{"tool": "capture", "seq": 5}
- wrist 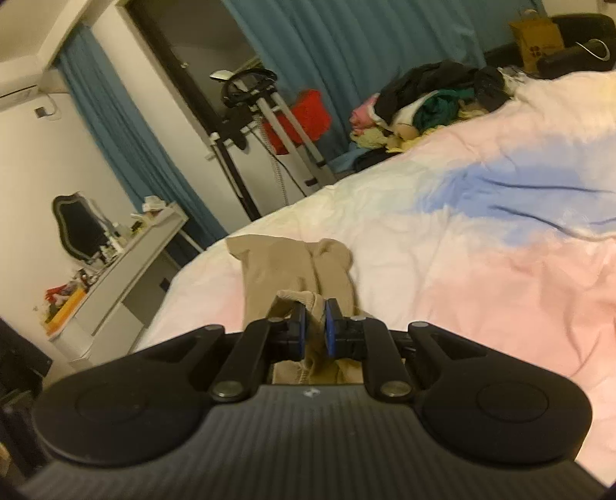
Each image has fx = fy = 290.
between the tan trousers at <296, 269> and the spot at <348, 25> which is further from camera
spot at <348, 25>
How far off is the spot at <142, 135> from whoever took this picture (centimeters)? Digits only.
162.3
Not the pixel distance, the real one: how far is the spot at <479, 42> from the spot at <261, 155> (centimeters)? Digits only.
149.4
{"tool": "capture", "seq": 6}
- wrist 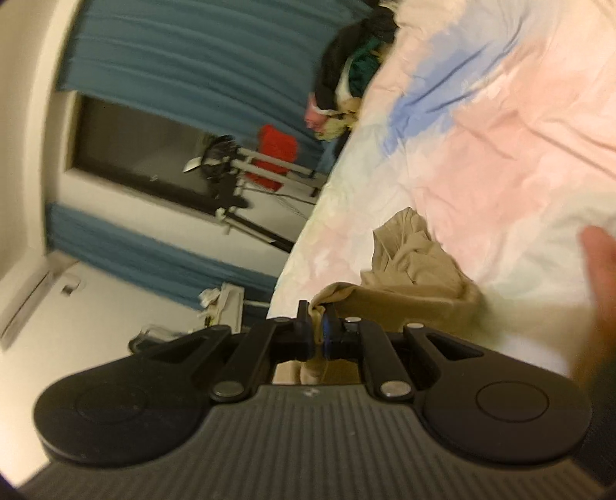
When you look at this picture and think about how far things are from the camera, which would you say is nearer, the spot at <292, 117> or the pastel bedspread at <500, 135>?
pastel bedspread at <500, 135>
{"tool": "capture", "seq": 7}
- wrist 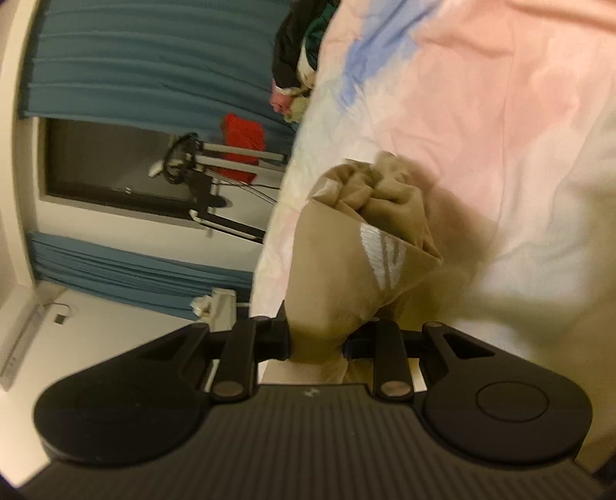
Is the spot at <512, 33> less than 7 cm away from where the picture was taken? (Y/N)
N
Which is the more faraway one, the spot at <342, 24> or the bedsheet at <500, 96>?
spot at <342, 24>
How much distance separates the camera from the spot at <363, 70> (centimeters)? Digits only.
38.0
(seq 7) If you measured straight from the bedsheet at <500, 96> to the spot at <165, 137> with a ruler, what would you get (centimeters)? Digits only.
197.1
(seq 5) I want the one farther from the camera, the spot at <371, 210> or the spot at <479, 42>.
spot at <479, 42>
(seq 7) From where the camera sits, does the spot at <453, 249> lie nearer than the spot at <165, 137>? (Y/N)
Y
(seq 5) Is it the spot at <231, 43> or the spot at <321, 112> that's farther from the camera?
spot at <231, 43>
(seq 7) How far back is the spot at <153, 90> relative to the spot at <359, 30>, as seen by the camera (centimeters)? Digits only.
89.0
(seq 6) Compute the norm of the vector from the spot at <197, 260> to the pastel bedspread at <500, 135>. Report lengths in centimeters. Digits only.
211.6
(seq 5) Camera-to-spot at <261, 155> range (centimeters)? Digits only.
172.1
